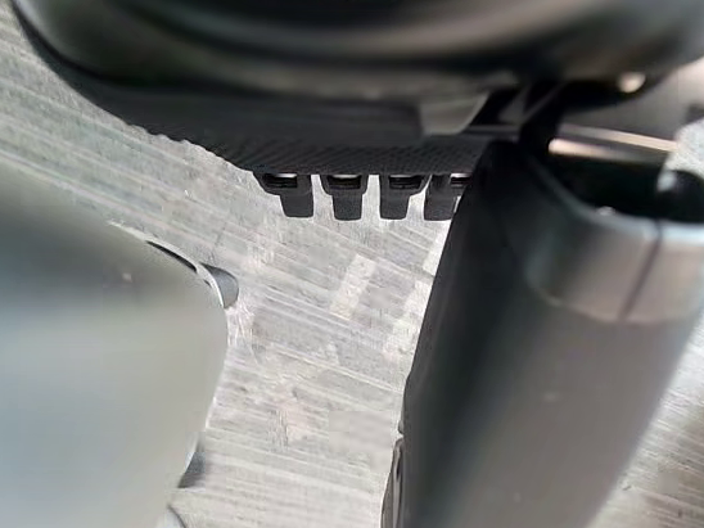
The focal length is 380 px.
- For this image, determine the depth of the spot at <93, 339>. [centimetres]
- 15.6 cm
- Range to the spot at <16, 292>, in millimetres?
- 140 mm
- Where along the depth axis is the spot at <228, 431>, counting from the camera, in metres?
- 0.620 m
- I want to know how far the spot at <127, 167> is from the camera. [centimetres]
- 55.8 cm
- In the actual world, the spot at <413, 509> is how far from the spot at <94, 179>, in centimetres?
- 62.6 cm
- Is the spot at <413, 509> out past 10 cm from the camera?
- no
